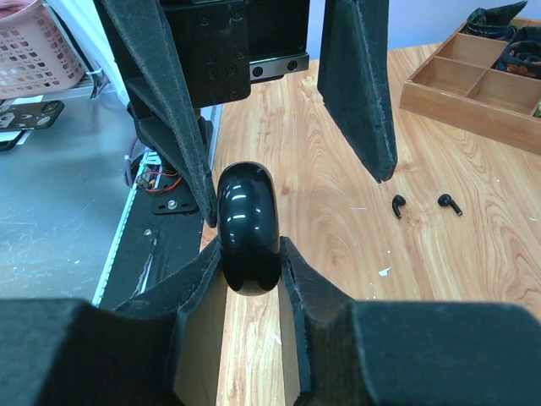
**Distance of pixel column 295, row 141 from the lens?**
53.1 cm.

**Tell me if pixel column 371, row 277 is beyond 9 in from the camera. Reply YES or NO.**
YES.

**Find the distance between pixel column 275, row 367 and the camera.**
33.0 cm.

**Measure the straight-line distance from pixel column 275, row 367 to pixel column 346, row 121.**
27.2 cm.

